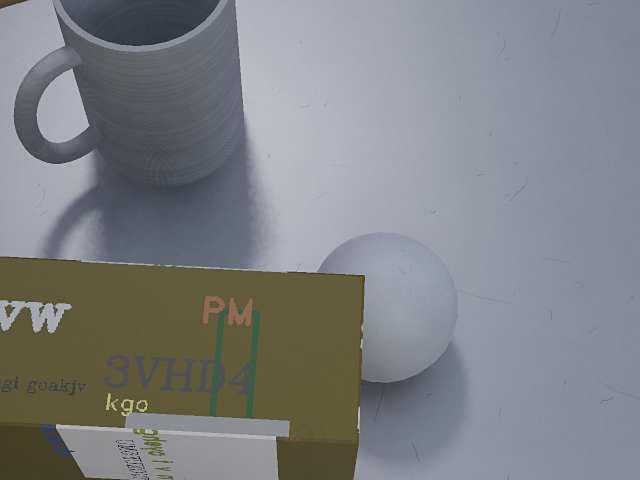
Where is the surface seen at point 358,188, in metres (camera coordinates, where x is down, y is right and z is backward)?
(-0.026, 0.019, -0.594)

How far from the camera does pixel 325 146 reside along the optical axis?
60.5 cm

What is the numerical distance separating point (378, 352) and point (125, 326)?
0.592ft

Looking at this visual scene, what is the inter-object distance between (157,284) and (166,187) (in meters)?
0.250

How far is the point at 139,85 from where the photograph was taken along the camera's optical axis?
0.513m

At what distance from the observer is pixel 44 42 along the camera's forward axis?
630mm

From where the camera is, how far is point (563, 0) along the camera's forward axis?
648 millimetres

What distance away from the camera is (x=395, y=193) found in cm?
59.3

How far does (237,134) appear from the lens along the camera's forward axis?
0.596 m

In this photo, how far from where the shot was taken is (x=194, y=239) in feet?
1.903

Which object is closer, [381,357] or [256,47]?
[381,357]

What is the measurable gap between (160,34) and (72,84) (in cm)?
5.5

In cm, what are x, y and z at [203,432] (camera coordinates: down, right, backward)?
(5.3, -3.2, -32.8)

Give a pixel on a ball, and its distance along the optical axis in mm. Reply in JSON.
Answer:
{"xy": [398, 303], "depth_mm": 496}

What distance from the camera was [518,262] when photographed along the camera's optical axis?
1.894 ft

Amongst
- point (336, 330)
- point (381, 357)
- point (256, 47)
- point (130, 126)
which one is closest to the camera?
point (336, 330)

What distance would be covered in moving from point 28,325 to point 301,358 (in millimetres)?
79

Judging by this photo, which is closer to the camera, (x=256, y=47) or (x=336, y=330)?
(x=336, y=330)
